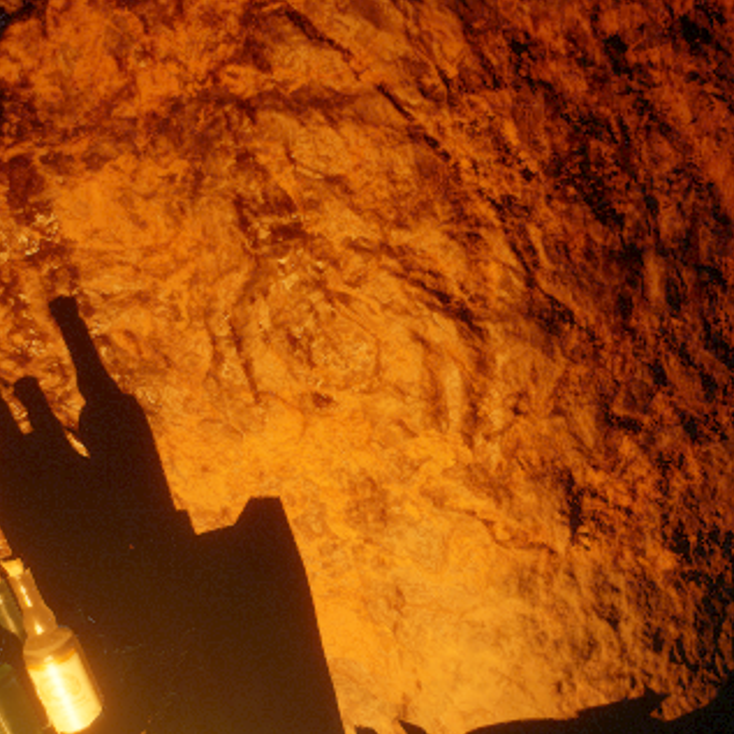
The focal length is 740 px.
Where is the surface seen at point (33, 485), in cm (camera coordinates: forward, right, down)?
(240, -105, 39)

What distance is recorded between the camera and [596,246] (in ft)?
7.00

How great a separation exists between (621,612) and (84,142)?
2.07m

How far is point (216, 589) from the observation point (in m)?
2.51

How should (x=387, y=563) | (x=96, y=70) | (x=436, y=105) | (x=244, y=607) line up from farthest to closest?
(x=244, y=607)
(x=387, y=563)
(x=96, y=70)
(x=436, y=105)

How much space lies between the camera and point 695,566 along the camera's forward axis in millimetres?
2276

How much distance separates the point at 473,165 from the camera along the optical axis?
2.01 m

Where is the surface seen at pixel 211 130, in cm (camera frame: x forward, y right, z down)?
(203, -40, -60)

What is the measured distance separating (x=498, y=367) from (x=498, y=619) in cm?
76

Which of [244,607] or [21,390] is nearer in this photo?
[21,390]

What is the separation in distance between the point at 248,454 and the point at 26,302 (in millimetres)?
779

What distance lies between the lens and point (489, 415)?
211cm

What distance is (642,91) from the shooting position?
6.90ft

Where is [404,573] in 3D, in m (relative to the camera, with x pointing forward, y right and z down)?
(2.28, 0.12, 0.66)

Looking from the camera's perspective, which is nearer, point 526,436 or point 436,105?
point 436,105

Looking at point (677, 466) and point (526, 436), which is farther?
point (677, 466)

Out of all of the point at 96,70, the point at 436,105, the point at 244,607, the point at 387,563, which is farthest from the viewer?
the point at 244,607

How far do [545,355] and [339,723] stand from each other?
1.50 meters

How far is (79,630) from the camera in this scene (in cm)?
184

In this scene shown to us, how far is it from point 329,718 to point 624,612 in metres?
1.13

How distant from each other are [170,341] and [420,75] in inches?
41.4

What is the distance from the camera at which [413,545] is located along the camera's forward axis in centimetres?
223

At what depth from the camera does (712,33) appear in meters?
2.09
